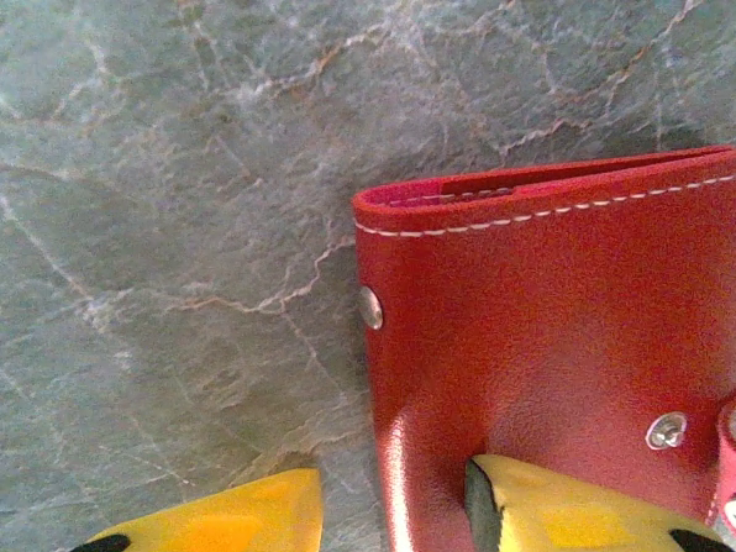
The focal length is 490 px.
(1) How far from the tips of my gripper is the small round metal stud at pixel (372,309)?
Solution: 0.040 m
(2) What do the fingertips have to move, sideways, up/down and forward/back, to reach the red card holder at pixel (563,305)?
Solution: right 0.026 m, up 0.039 m, back 0.003 m
